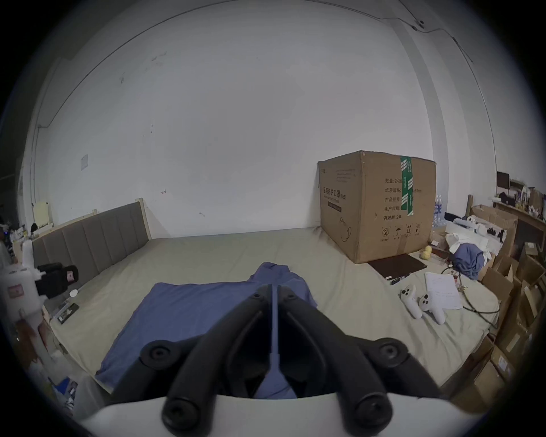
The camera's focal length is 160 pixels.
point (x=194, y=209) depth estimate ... 119.4 centimetres.
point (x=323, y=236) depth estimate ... 102.1 centimetres.
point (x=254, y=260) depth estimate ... 78.3 centimetres.
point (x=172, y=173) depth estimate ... 111.5 centimetres.
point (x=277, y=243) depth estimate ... 97.6 centimetres.
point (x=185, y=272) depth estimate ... 67.7 centimetres.
